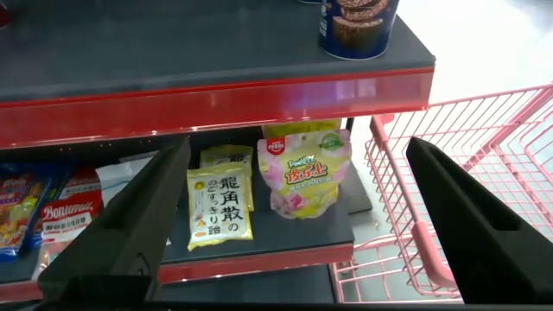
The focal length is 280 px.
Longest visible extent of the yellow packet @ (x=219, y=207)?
Around 17.2 cm.
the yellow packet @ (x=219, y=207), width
Around 12.1 cm.
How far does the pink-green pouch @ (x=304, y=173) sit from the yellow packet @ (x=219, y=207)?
Around 20.7 cm.
